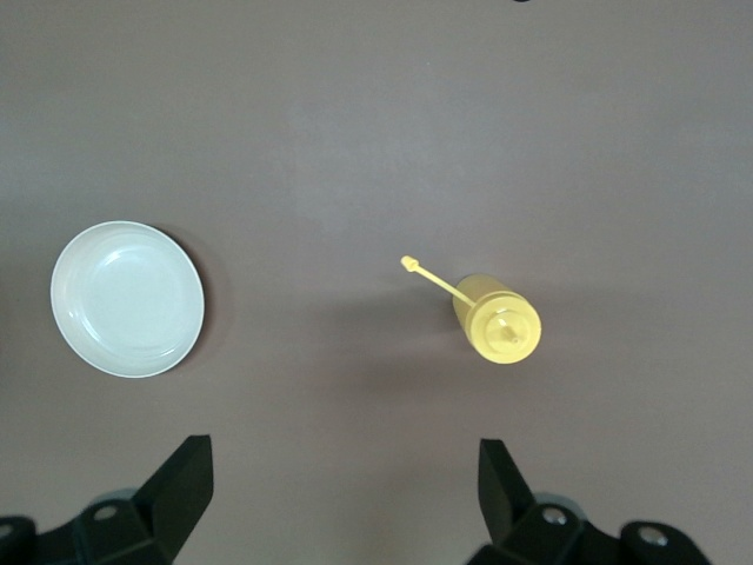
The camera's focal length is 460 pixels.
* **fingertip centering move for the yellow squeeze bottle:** Right by 0.11 m; up by 0.00 m
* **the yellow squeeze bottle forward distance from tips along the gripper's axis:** 0.23 m
